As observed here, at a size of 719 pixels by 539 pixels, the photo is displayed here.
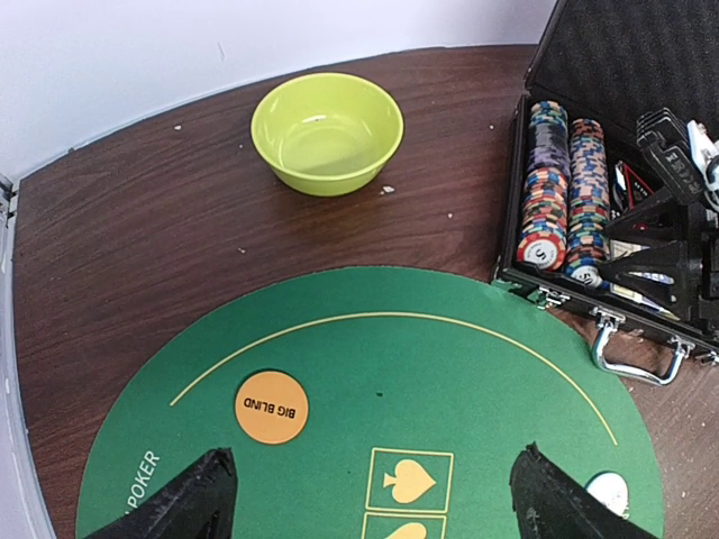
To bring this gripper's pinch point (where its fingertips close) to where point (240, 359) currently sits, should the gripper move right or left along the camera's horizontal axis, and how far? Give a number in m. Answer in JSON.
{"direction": "left", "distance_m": 0.090}

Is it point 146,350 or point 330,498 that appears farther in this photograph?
point 146,350

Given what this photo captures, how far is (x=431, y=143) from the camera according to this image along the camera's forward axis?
12.92 inches

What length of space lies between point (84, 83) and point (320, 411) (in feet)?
1.227

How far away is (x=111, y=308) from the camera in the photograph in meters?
0.249

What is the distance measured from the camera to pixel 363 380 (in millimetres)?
248

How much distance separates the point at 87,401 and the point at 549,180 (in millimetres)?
405

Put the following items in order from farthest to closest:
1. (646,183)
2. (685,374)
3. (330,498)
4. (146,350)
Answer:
(646,183) → (685,374) → (146,350) → (330,498)

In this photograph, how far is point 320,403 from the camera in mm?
240

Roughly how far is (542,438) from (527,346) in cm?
7.1

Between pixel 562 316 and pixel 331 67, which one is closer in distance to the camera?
pixel 562 316

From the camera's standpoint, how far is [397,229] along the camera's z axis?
11.51 inches

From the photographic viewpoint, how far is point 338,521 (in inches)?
8.38

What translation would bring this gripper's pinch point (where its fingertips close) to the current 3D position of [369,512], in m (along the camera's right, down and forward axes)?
(-0.002, 0.100, 0.123)

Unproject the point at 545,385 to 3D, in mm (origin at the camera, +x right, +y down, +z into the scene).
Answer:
(132, 79, 256)

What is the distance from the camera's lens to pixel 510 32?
39.8 centimetres

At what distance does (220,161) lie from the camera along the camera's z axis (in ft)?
0.993

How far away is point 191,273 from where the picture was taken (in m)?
0.265

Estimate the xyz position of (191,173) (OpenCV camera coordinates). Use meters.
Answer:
(-0.156, -0.094, 0.296)

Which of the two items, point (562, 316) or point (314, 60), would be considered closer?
point (562, 316)

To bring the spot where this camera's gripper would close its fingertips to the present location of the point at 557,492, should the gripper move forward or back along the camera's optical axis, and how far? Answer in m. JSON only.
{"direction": "back", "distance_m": 0.027}

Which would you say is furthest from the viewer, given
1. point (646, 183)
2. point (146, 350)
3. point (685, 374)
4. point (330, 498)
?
point (646, 183)

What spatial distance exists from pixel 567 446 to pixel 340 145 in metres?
0.302

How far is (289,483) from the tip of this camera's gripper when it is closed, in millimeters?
159

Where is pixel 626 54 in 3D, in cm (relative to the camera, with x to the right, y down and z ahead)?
(24.7, -21.8, 26.2)

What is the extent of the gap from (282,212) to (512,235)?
177mm

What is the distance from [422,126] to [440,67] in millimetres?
103
